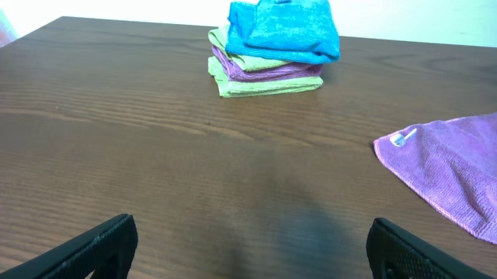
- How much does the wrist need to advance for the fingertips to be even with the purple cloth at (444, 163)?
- 16.7 centimeters.
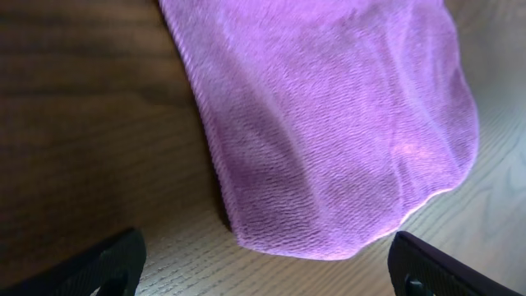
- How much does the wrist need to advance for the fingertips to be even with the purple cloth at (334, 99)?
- 9.1 centimeters.
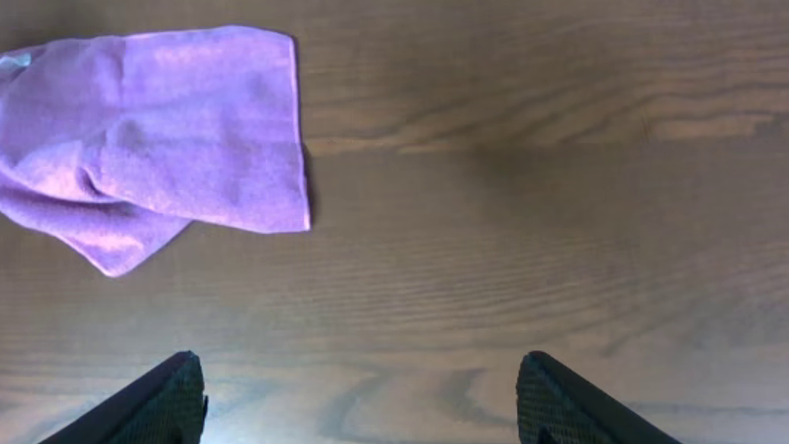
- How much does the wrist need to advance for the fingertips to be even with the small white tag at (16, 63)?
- 34.0 centimeters.
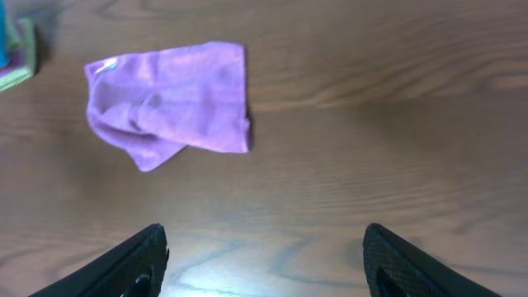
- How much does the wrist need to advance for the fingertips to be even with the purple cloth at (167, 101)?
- 30.5 centimeters.
